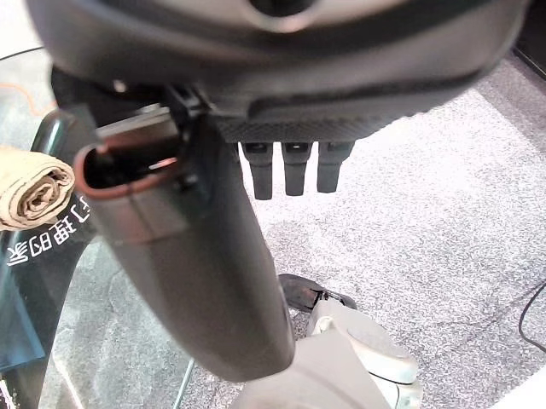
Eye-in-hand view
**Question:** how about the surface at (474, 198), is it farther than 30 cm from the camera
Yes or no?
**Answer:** Yes.

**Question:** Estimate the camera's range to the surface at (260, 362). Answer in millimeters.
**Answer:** 93 mm.

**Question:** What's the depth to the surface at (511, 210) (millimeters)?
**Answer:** 592 mm.

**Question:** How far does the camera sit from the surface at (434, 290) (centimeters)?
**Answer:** 57 cm.

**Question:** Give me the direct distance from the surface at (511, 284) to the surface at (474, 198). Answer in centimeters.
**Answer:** 20 cm.

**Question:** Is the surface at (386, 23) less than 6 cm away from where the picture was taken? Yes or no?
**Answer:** Yes.

